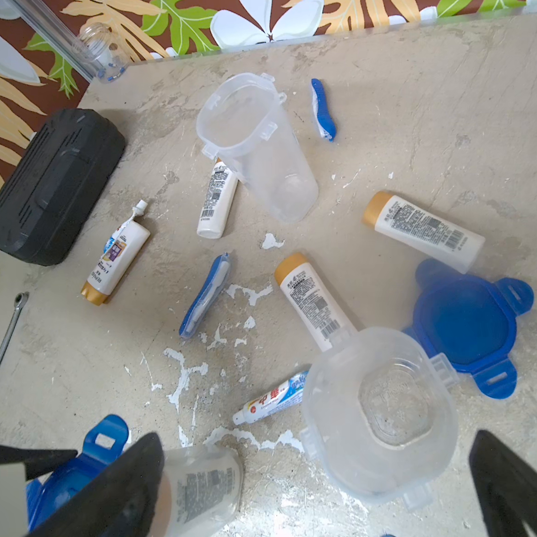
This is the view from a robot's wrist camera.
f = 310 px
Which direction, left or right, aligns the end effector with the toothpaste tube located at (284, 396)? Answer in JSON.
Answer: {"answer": "left"}
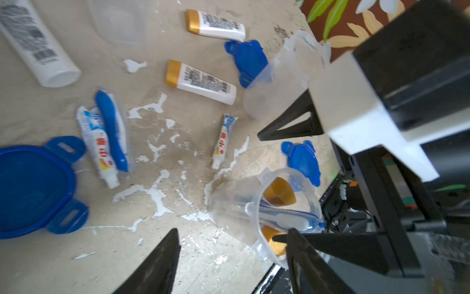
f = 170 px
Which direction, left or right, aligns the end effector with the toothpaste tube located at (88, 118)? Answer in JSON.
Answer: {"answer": "left"}
